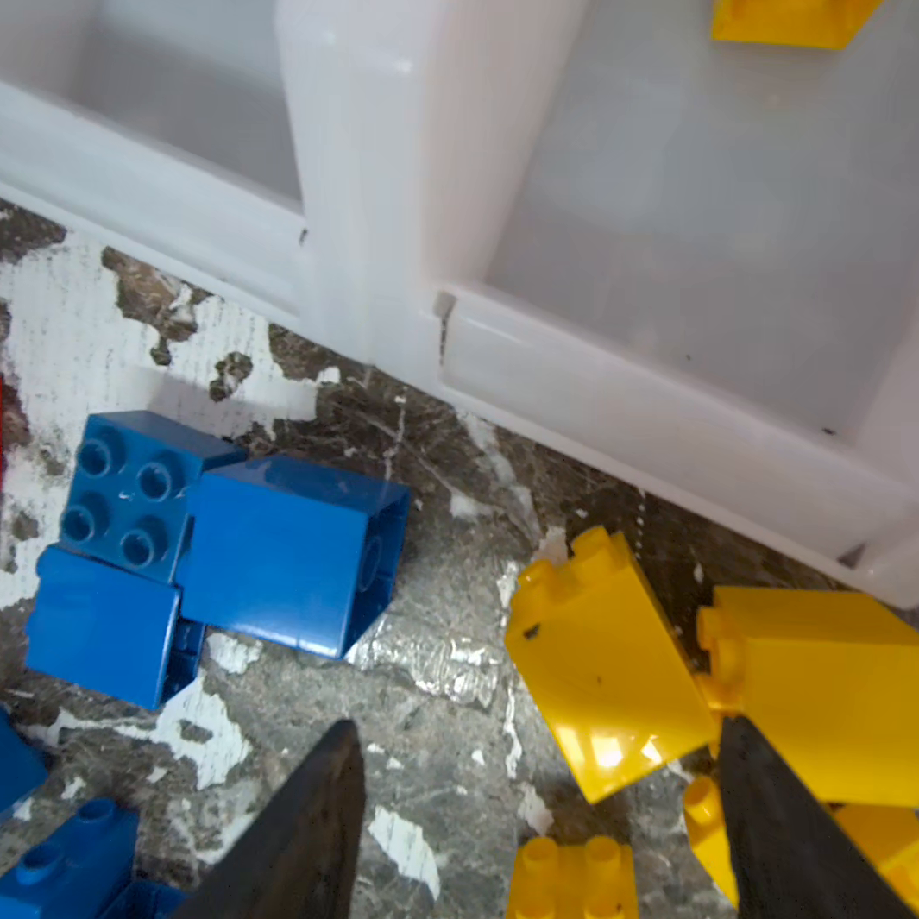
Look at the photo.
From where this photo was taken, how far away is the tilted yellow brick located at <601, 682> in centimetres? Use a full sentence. The z-distance from the camera to the tilted yellow brick located at <601, 682> is 12.4 centimetres.
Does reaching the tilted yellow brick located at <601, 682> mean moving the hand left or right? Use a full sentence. To reach the tilted yellow brick located at <601, 682>, the hand has to go right.
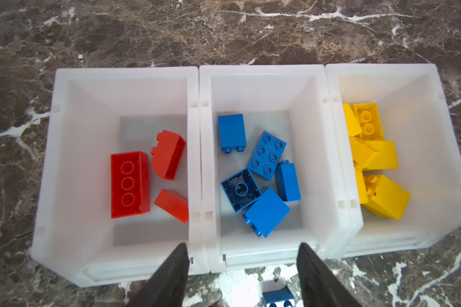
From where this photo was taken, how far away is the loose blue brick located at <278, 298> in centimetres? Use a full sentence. The z-distance from the camera to the loose blue brick located at <278, 298> is 18.9 centimetres.
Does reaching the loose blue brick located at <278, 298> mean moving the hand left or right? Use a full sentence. To reach the loose blue brick located at <278, 298>, the hand has to go right.
